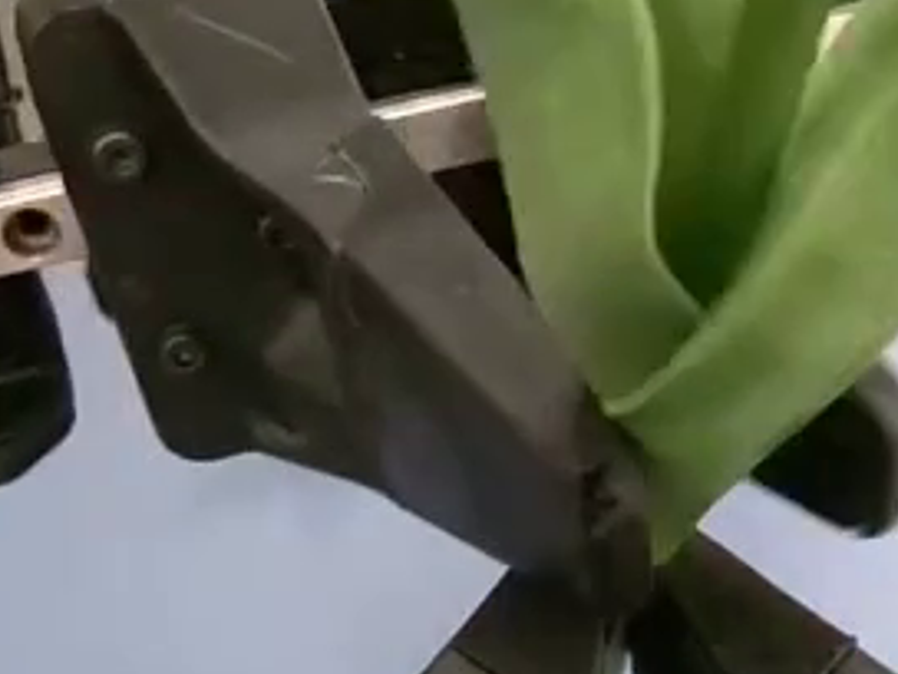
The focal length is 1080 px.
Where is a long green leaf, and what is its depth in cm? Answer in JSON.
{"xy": [599, 279], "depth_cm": 8.7}
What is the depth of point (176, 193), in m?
0.113
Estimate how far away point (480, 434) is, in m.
0.087
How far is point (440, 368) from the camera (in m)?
0.087
